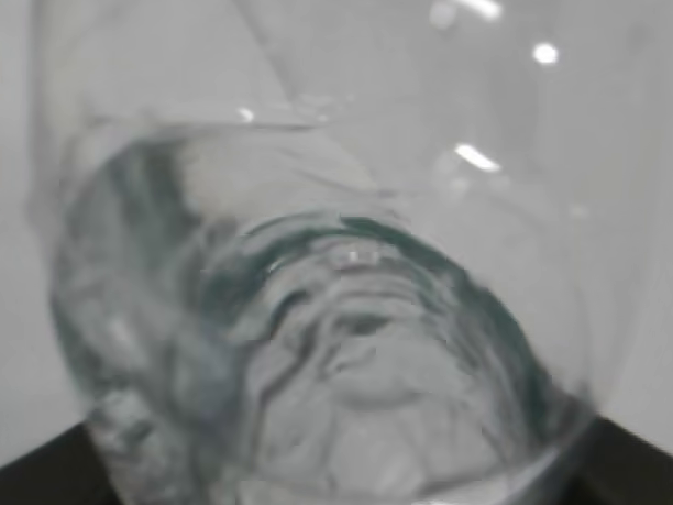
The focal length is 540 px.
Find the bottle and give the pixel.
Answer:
(320, 264)

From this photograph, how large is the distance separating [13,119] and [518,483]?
31.3cm

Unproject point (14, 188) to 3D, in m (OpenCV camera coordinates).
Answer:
(-0.161, -0.032, 0.274)

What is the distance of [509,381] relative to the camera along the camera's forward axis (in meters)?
0.096

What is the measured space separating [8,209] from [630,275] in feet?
1.179

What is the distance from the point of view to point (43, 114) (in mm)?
306

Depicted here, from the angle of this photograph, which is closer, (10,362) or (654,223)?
(10,362)

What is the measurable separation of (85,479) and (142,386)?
0.082 ft

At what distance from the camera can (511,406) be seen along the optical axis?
0.305 feet

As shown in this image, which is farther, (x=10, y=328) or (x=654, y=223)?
(x=654, y=223)

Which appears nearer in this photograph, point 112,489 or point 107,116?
point 112,489

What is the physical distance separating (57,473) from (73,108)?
0.950 ft

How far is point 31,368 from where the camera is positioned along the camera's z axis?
0.749 feet

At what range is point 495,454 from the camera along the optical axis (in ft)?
0.331

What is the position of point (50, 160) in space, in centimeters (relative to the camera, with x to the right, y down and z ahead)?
(-15.1, -4.9, 28.7)

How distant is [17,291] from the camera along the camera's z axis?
0.798 ft

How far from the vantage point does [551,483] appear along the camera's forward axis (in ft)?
0.256

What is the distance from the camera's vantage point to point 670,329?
36.5 cm
